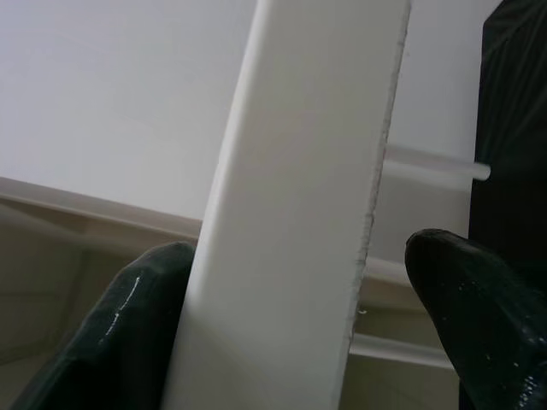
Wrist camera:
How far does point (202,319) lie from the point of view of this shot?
Around 6.5 cm.

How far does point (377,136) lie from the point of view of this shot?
Around 7.1 cm.

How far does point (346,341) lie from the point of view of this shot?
Around 6.5 cm.

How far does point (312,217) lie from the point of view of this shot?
Around 6.7 cm.

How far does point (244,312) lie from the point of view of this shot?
Around 6.5 cm.

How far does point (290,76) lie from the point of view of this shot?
Around 6.9 cm.

